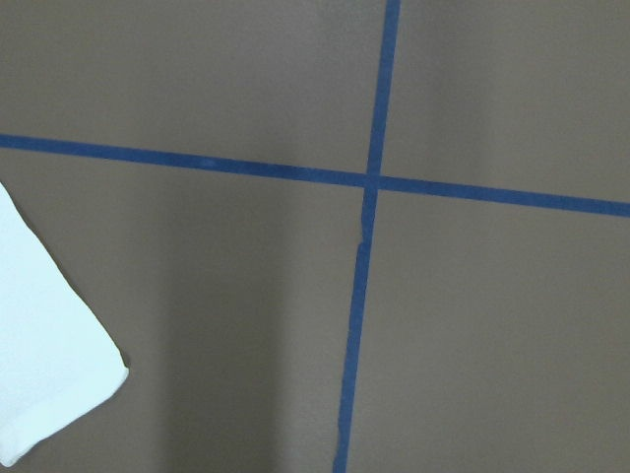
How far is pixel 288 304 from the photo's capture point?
1.097ft

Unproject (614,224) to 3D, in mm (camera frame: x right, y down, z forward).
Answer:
(214, -8, 326)

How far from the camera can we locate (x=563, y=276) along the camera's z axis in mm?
328

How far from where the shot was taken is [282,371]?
0.336 meters

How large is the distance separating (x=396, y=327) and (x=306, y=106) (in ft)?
0.568

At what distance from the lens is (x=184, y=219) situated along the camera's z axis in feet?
1.098

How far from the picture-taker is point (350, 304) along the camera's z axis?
0.333 meters

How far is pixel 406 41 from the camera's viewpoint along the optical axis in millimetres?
325

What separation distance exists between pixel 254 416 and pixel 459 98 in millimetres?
276

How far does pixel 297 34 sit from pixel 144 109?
0.124 m

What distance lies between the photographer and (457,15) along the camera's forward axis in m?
0.324

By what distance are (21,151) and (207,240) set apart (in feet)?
0.503

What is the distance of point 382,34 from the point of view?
1.068 feet

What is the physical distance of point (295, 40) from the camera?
328 millimetres

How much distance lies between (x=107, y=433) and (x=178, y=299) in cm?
11.6

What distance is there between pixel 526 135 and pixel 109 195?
305 mm

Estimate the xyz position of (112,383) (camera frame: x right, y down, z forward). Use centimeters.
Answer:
(-15.1, 11.1, 33.8)

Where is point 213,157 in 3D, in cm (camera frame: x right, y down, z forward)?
(-7.5, -5.7, 33.2)
